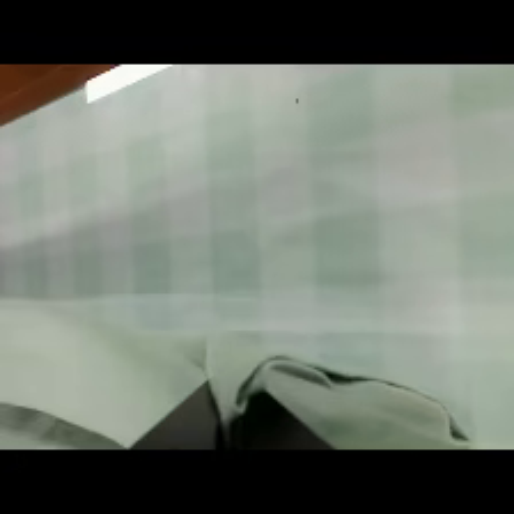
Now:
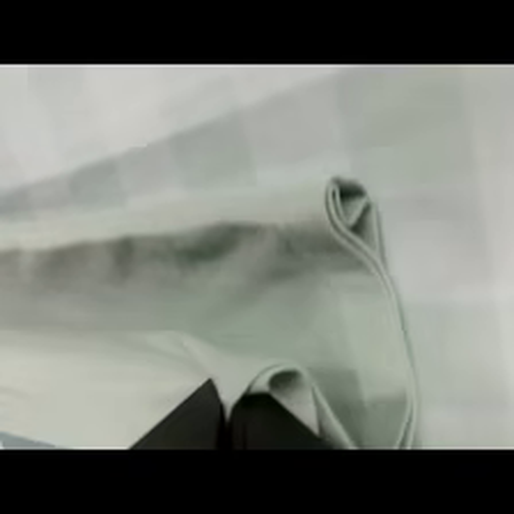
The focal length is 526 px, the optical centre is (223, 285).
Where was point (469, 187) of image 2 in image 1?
out of view
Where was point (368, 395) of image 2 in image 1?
out of view
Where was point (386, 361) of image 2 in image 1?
out of view
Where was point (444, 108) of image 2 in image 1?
out of view
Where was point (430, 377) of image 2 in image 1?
out of view
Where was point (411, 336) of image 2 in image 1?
out of view
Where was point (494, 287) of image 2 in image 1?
out of view
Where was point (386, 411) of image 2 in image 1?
out of view
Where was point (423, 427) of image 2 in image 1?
out of view
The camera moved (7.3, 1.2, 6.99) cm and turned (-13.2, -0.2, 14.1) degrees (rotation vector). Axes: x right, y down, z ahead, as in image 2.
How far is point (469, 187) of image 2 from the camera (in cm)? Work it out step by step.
In image 1: out of view, so can't triangulate
Estimated depth ≈ 16.8 cm
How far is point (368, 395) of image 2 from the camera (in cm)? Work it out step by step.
In image 1: out of view, so can't triangulate
Estimated depth ≈ 21.1 cm
